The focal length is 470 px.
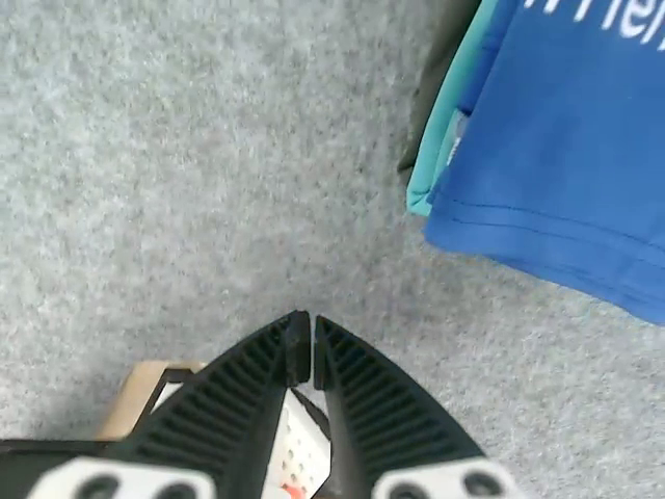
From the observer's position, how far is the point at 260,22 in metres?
0.182

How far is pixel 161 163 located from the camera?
0.205m

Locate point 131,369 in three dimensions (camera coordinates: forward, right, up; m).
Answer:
(0.249, -0.112, -0.063)

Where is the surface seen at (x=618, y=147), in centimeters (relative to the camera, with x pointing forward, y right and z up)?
(14.7, 8.7, 3.2)

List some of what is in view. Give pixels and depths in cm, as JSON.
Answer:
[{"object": "teal shirt", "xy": [450, 125], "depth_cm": 17.2}]

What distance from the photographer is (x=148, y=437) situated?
8.4cm

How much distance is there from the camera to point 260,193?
209 millimetres

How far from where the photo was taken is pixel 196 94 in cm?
19.3

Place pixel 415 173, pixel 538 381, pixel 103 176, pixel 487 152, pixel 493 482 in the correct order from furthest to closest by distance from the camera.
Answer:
pixel 538 381, pixel 103 176, pixel 415 173, pixel 487 152, pixel 493 482

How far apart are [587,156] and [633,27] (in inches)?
1.49

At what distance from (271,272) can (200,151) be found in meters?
0.064

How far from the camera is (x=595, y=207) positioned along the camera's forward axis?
16.0 centimetres

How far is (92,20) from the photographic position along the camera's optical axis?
18.2 centimetres

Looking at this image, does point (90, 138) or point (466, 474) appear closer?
point (466, 474)

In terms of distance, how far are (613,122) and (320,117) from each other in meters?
0.107

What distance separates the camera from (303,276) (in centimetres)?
22.6

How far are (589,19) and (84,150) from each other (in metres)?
0.195

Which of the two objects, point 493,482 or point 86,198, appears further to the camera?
point 86,198
